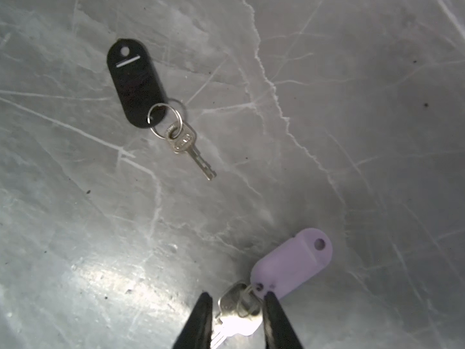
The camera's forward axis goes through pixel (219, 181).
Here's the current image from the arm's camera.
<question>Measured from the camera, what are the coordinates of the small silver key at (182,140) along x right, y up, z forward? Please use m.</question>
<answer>-0.030, 0.019, 0.118</answer>
